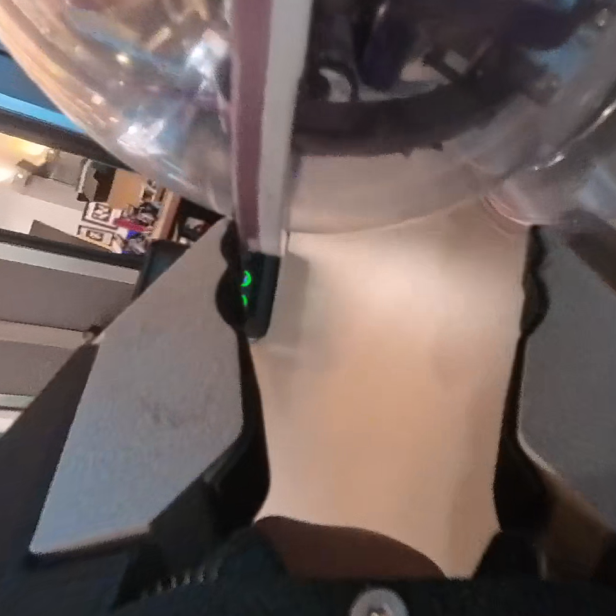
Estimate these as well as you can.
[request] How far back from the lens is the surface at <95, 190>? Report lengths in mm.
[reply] around 2847 mm
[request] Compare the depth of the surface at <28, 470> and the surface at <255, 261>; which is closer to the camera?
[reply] the surface at <28, 470>
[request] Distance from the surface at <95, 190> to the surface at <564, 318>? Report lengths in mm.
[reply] around 3053 mm
